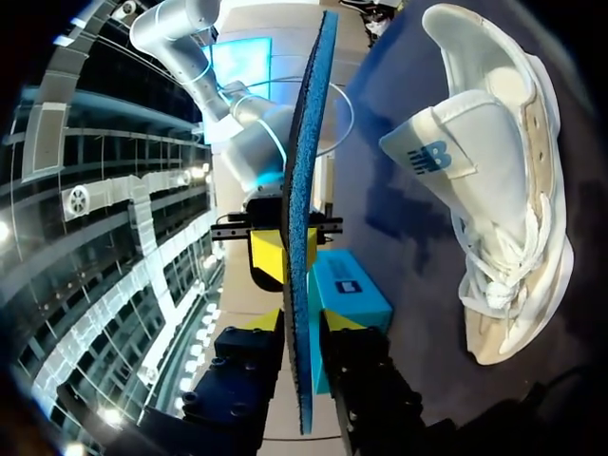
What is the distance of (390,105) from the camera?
1.119ft

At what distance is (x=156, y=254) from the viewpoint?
3.96 meters

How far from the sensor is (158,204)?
13.928 ft

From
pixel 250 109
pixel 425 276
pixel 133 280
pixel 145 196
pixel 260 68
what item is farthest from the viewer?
pixel 145 196

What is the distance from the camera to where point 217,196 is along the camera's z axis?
2274 millimetres

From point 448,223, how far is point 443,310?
119 mm

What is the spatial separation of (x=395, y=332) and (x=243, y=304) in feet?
7.66

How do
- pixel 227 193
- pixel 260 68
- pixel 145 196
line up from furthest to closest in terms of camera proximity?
1. pixel 145 196
2. pixel 227 193
3. pixel 260 68

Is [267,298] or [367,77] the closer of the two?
[367,77]

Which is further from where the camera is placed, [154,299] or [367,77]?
[154,299]

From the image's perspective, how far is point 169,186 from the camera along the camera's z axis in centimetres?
454.3

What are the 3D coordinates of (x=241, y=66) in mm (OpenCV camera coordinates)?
(-539, -1471, 1268)

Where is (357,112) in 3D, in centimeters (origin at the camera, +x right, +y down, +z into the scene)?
(17.8, -38.8, 54.8)

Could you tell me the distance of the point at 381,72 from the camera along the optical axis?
1.133 ft

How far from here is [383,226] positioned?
0.43 m

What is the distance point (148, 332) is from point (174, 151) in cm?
506.5

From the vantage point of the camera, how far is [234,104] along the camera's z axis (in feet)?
1.45

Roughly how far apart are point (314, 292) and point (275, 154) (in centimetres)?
54.4

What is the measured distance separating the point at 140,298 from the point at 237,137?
203.14 inches

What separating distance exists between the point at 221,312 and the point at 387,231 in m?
2.44

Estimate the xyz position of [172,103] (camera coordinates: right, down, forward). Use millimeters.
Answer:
(-3568, -3559, 3779)

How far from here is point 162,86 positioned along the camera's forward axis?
125.13 inches

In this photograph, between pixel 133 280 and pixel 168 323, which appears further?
pixel 168 323
